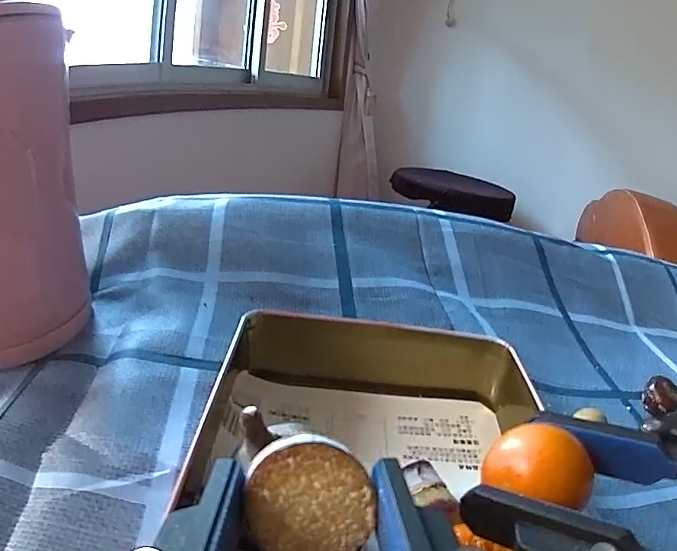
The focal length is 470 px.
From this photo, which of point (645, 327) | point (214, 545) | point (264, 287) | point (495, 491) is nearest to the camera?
point (214, 545)

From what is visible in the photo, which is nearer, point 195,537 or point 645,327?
point 195,537

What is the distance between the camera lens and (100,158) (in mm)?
1092

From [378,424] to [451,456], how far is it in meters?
0.043

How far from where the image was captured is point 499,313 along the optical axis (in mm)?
370

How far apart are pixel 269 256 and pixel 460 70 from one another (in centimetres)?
236.8

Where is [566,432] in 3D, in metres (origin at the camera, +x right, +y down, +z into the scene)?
(0.073, 0.046, 0.129)

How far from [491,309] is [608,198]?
1638mm

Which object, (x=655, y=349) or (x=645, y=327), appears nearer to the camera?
(x=655, y=349)

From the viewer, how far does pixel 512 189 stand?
241.5 cm

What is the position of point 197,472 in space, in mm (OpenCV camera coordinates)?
(-49, 68, 146)

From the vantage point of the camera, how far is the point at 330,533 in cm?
9.9

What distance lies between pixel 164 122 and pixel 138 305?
1133 mm

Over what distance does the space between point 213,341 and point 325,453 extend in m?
0.201

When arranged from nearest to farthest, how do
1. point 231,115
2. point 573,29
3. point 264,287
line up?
point 264,287 → point 231,115 → point 573,29

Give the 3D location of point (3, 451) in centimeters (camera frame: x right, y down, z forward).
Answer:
(-16.1, 7.8, 16.9)

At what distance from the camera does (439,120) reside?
2463 millimetres

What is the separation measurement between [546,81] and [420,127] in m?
0.763

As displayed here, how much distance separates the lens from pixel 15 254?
237 millimetres

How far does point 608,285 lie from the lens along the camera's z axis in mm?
438

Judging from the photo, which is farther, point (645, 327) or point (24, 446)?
point (645, 327)

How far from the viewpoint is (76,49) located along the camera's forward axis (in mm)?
1009

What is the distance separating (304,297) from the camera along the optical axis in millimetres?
350
